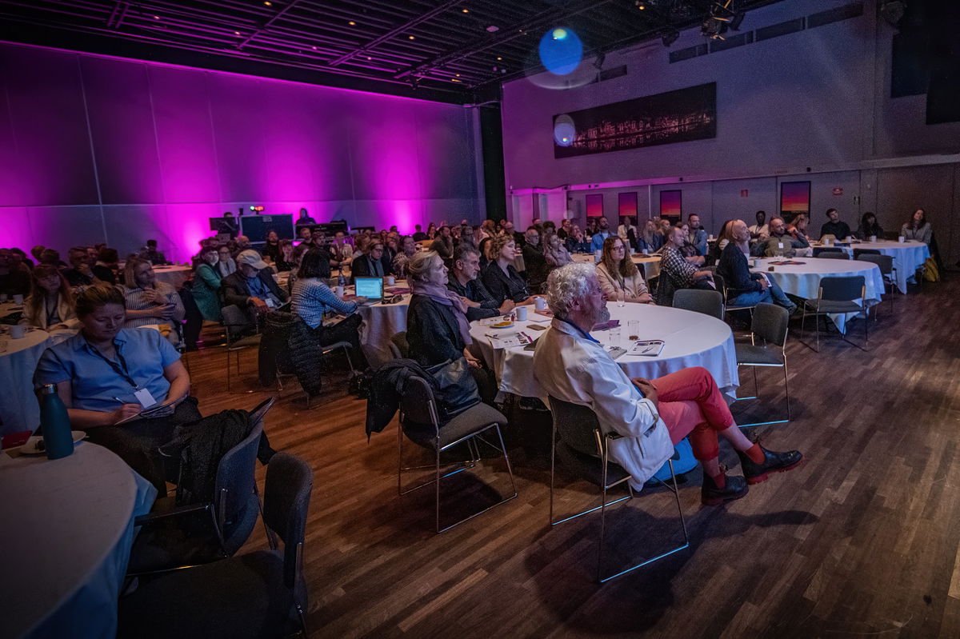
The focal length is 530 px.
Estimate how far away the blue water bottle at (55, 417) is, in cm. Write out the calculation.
Opposite edges: (48, 384), (61, 458)
True size ≈ 29.6 cm
Size in pixels = √((61 − 48)² + (458 − 384)²) = 75 px
Depth = focal length × true size / size in pixels = 530 × 29.6 / 75 = 209.2 cm
